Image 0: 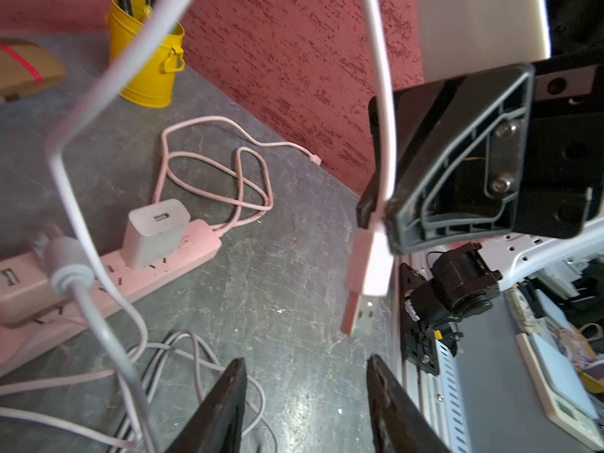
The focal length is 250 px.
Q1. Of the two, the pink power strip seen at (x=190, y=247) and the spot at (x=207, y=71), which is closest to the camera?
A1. pink power strip seen at (x=190, y=247)

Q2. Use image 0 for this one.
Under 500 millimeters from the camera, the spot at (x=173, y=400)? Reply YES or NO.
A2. YES.

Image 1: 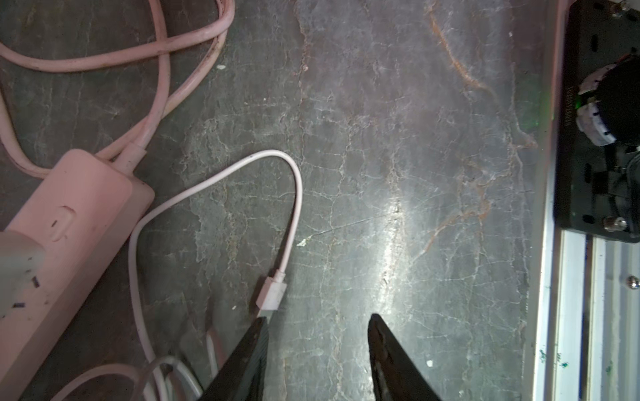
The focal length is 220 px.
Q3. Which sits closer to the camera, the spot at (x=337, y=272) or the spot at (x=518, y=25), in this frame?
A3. spot at (x=337, y=272)

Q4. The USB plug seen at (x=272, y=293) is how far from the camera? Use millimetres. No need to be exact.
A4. 157

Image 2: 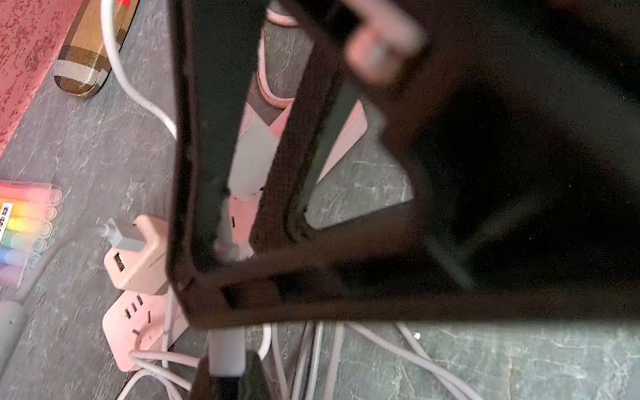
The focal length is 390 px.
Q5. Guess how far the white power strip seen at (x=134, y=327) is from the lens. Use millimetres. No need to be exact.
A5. 261

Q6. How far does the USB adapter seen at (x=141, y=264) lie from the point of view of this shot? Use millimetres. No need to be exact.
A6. 219

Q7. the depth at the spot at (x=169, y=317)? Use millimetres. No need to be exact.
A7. 255

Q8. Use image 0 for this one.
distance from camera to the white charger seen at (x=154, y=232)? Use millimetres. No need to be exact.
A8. 217

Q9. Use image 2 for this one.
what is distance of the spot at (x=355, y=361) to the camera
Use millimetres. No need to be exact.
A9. 247

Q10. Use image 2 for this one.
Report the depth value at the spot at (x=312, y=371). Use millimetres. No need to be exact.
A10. 249

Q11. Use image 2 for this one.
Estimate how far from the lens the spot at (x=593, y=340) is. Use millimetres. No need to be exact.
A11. 225

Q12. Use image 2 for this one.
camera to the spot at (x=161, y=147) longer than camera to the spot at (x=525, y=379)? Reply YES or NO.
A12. YES.

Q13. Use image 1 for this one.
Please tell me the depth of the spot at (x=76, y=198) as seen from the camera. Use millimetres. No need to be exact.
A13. 127

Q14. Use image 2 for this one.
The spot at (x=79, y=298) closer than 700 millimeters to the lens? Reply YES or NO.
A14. YES.

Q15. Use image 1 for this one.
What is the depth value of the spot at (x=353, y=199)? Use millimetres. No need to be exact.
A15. 173

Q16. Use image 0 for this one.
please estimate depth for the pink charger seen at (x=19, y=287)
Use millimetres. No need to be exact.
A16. 162

